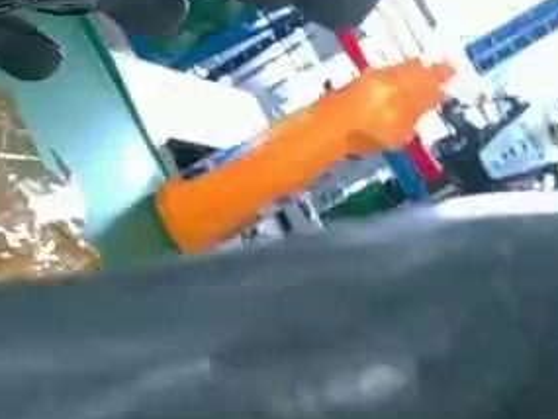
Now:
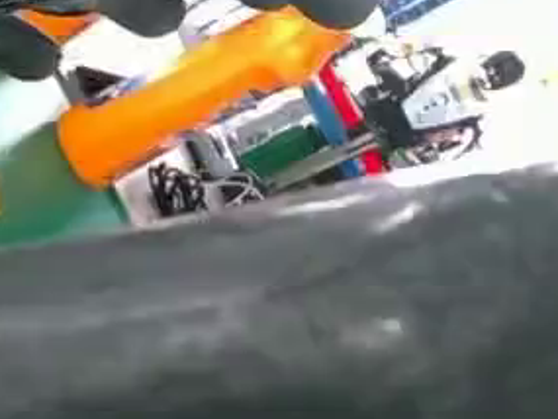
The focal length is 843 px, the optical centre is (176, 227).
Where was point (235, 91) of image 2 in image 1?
[332, 156]
